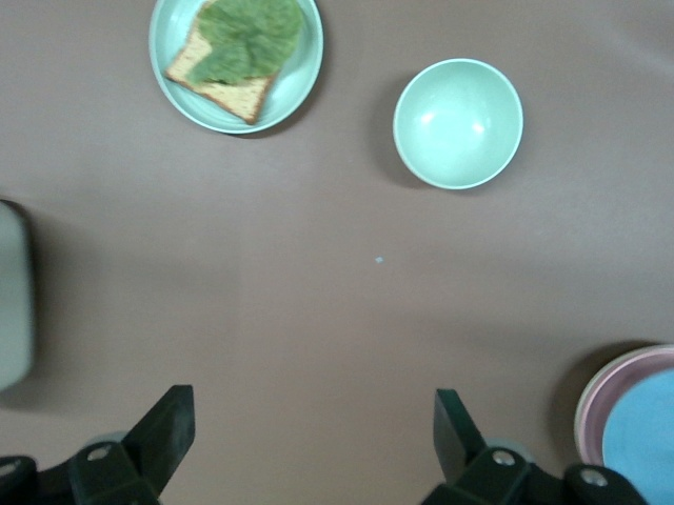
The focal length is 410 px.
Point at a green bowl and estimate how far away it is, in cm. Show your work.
Pixel: (458, 124)
Edge pixels: (458, 59), (458, 189)
Size in the image = 189 − 59 = 130 px
Real size ≈ 13.9 cm
Depth = focal length × real size ÷ size in the image = 410 × 13.9 ÷ 130 = 43.8 cm
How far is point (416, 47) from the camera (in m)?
0.475
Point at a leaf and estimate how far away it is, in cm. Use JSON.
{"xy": [236, 58], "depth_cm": 45.1}
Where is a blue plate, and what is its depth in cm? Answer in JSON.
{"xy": [645, 442], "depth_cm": 47.7}
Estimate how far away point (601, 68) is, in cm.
46.7
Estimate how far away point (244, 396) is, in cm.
54.1
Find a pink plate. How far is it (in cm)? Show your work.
Pixel: (602, 391)
Edge pixels: (577, 448), (653, 345)
Size in the image = √((653 − 577)² + (448 − 345)²) = 128 px
Real size ≈ 15.3 cm
Depth = focal length × real size ÷ size in the image = 410 × 15.3 ÷ 128 = 49.0 cm
